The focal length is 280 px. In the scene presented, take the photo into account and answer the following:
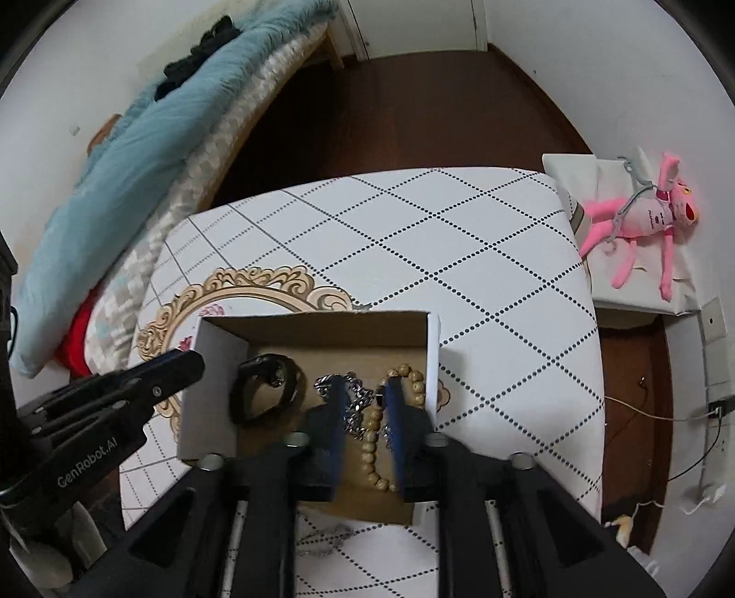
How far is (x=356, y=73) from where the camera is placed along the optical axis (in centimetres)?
134.3

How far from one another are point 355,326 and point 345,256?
0.345ft

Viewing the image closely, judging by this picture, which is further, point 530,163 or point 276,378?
point 530,163

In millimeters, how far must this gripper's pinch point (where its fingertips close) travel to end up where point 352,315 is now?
56

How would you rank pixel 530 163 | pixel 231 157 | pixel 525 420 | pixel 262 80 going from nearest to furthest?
pixel 525 420 → pixel 231 157 → pixel 262 80 → pixel 530 163

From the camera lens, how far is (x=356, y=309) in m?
0.249

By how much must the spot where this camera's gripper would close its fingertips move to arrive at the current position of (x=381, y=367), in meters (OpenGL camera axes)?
(0.012, -0.007, -0.093)

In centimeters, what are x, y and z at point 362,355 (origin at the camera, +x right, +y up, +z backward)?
(-0.2, -3.5, -23.0)

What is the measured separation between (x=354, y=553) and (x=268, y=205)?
15.32 inches

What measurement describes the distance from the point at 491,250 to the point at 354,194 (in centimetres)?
16.1

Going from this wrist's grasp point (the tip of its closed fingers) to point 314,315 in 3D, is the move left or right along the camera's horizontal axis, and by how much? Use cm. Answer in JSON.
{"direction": "left", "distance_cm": 3.3}

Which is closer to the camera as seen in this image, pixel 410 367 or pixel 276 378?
pixel 410 367

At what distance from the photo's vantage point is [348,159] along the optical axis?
99.3 cm

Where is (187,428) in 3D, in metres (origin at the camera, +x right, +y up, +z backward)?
(-0.137, -0.089, -0.174)

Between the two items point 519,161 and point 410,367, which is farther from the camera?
point 519,161

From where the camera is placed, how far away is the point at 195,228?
367 mm

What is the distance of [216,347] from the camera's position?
216 mm

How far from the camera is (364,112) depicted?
1.107 meters

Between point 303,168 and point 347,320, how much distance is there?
3.522ft

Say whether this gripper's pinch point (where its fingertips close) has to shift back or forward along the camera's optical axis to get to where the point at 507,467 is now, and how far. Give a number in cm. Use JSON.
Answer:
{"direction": "back", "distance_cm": 7.2}

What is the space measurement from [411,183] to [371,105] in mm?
1220

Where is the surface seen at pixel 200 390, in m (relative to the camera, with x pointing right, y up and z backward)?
(-0.132, -0.062, -0.194)

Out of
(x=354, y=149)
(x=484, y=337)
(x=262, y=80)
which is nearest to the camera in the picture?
(x=484, y=337)

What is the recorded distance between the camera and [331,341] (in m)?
0.224

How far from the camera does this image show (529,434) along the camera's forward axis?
174 mm

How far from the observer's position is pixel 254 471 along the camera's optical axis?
0.063 m

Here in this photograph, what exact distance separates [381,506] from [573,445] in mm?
153
